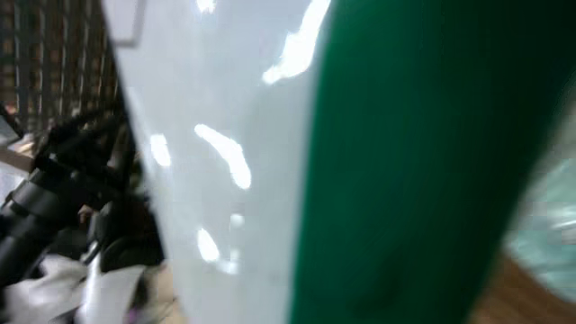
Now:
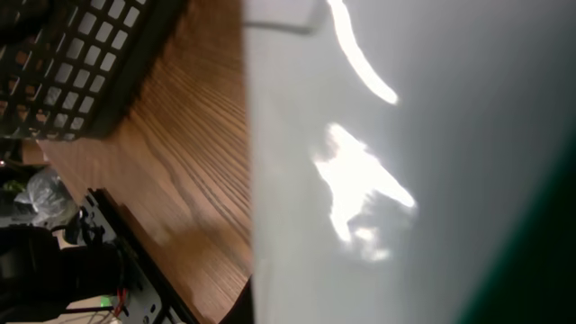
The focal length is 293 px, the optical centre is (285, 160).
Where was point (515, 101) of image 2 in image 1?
out of view
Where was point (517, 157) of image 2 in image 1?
out of view
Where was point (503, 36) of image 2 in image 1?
out of view
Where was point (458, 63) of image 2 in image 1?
out of view
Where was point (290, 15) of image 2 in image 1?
out of view
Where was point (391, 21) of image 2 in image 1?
out of view
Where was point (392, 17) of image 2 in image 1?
out of view
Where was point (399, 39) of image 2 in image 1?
out of view
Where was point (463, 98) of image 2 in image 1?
out of view
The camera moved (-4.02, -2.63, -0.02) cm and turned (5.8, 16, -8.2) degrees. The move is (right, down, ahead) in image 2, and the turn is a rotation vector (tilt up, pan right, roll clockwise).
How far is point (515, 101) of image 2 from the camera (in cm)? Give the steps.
Match in image 1: out of view, so can't triangulate
Depth by eye: about 23.3 cm
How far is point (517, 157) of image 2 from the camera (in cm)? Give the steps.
Match in image 1: out of view, so can't triangulate
Depth by eye: about 22.6 cm
